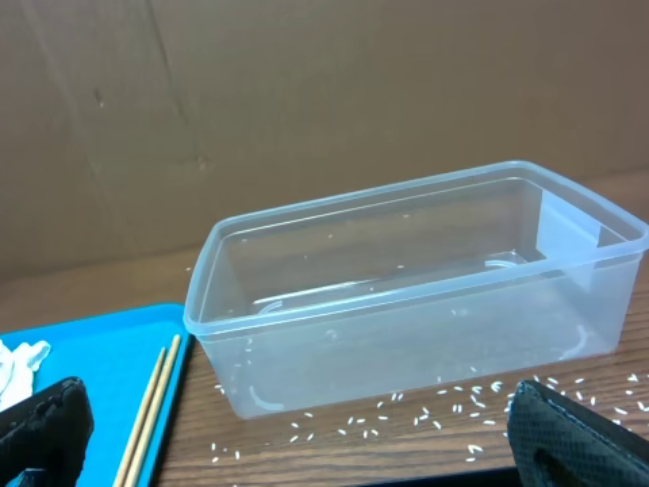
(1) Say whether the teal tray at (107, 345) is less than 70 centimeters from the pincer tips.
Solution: yep
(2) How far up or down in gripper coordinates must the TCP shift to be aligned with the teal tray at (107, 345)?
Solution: down: 22.0 centimeters
